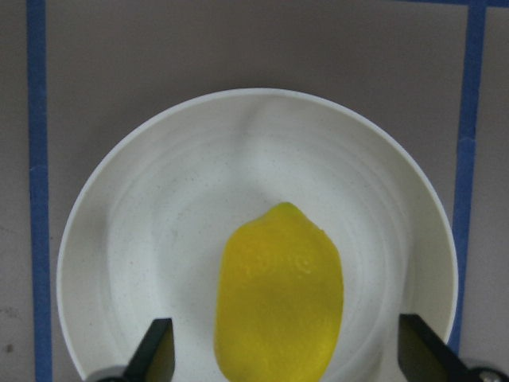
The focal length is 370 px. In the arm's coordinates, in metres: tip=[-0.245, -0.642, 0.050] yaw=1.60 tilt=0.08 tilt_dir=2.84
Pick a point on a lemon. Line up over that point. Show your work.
Lemon: at (280, 294)
Going straight down, the gripper lands at: (283, 324)
Gap right in the image ≈ -0.001 m
Gap up in the image ≈ 0.018 m
Image right, in the arm's axes = (cos(yaw), sin(yaw)) = (cos(1.60), sin(1.60)) = (-0.029, 1.000)
Image up, in the arm's axes = (-sin(yaw), cos(yaw)) = (-1.000, -0.029)
Move = gap right · image right + gap up · image up = -0.001 · (-0.029, 1.000) + 0.018 · (-1.000, -0.029) = (-0.018, -0.002) m
New position = tip + move = (-0.245, -0.642) + (-0.018, -0.002) = (-0.263, -0.644) m
Length of the move = √((-0.018)² + (-0.002)²) = 0.018 m
Already lined up (within 0.02 m)? 0.018 < 0.02, so yes
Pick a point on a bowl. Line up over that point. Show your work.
Bowl: at (207, 165)
Going straight down, the gripper lands at: (283, 324)
Gap right in the image ≈ -0.035 m
Gap up in the image ≈ 0.071 m
Image right, in the arm's axes = (cos(yaw), sin(yaw)) = (cos(1.60), sin(1.60)) = (-0.029, 1.000)
Image up, in the arm's axes = (-sin(yaw), cos(yaw)) = (-1.000, -0.029)
Move = gap right · image right + gap up · image up = -0.035 · (-0.029, 1.000) + 0.071 · (-1.000, -0.029) = (-0.070, -0.037) m
New position = tip + move = (-0.245, -0.642) + (-0.070, -0.037) = (-0.315, -0.679) m
Length of the move = √((-0.070)² + (-0.037)²) = 0.079 m
Already lined up (within 0.02 m)? 0.079 ≥ 0.02, so no
